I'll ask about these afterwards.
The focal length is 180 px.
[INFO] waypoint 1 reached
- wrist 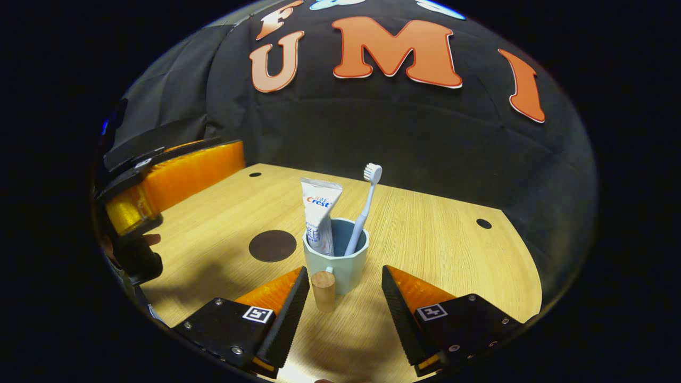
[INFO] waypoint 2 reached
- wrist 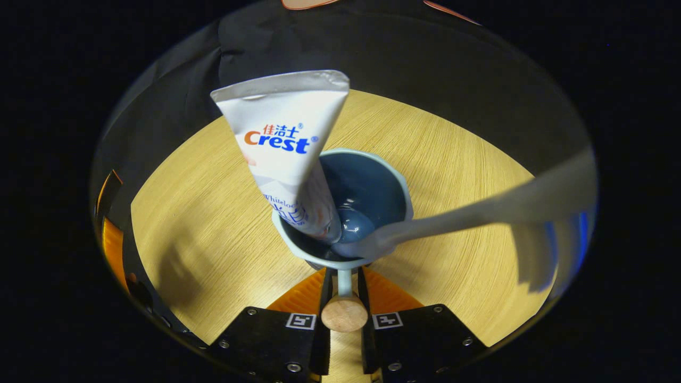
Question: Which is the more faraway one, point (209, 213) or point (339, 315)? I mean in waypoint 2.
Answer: Point (209, 213).

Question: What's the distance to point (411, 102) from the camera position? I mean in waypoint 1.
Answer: 0.360 metres.

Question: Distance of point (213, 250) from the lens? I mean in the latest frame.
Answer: 0.220 metres.

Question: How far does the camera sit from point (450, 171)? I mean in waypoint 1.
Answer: 0.436 metres.

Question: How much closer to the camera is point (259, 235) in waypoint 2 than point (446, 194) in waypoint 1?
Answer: 0.246 metres.

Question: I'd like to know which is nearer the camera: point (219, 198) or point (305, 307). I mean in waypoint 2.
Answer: Point (305, 307).

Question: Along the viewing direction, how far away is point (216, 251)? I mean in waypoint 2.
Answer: 0.220 metres.

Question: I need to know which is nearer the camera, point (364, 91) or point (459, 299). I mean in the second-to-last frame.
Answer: Point (459, 299).

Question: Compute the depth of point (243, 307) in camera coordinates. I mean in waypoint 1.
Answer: 0.062 metres.

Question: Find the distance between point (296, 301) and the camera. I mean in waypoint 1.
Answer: 0.094 metres.

